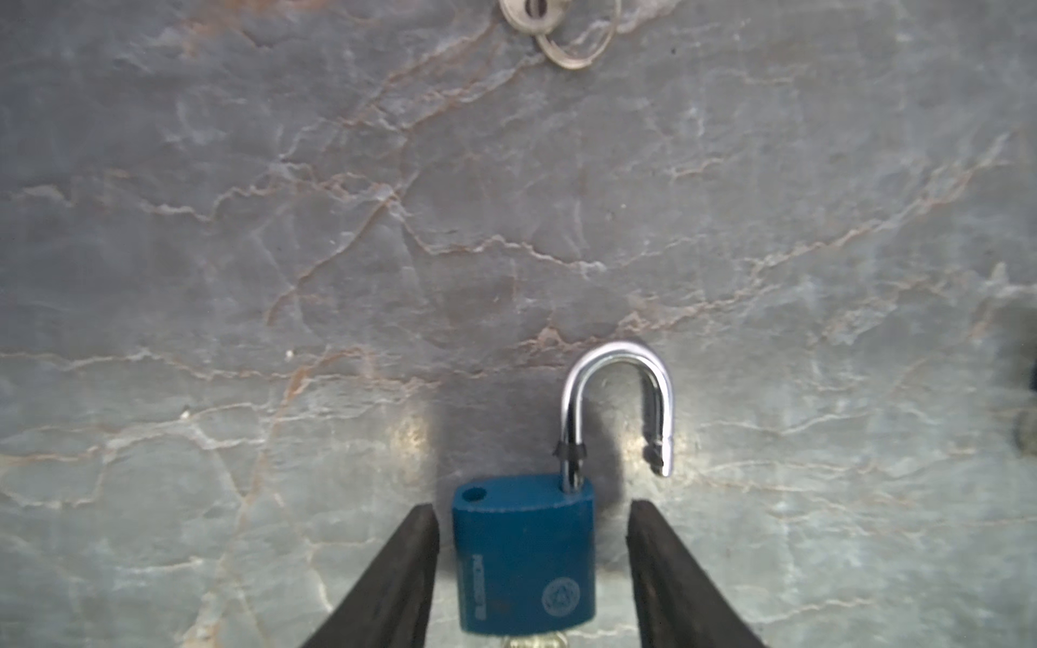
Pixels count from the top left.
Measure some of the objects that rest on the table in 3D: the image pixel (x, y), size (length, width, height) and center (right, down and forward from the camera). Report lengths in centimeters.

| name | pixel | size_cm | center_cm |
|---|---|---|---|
| blue padlock | [525, 546] | [7.7, 4.2, 1.8] | [1.4, 4.2, 9.6] |

